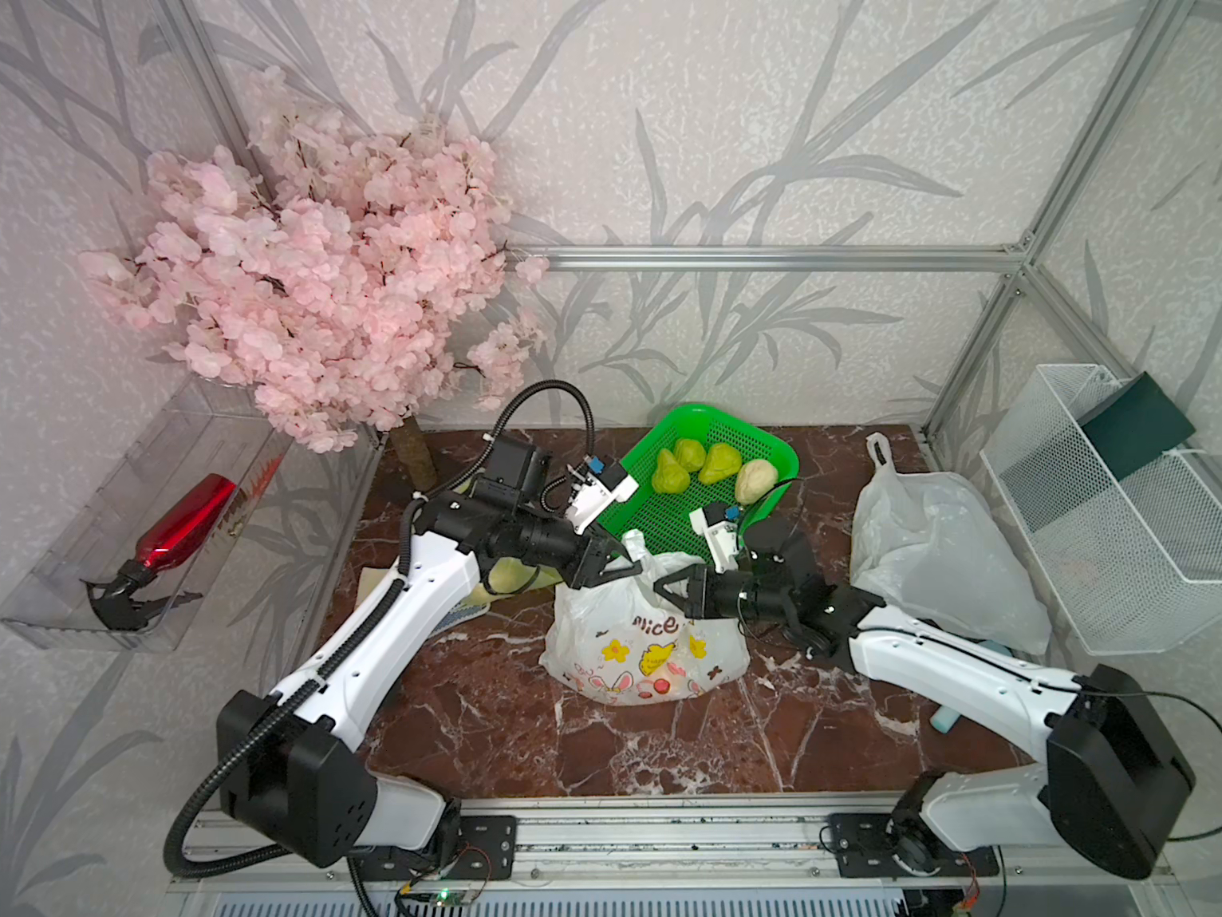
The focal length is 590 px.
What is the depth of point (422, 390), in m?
0.91
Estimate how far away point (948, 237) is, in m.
0.96
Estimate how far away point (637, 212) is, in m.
0.93
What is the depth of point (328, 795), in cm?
40.5
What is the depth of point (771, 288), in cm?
103.7
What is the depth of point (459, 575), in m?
0.52
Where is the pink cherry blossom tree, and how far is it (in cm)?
(344, 279), 73.2 cm
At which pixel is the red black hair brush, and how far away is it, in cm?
(117, 601), 59.6 cm
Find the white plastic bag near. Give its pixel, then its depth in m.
(938, 536), 0.981 m
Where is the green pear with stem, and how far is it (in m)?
(668, 478), 1.071 m
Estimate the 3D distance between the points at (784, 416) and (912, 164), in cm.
51.6
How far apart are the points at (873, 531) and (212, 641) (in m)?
1.02
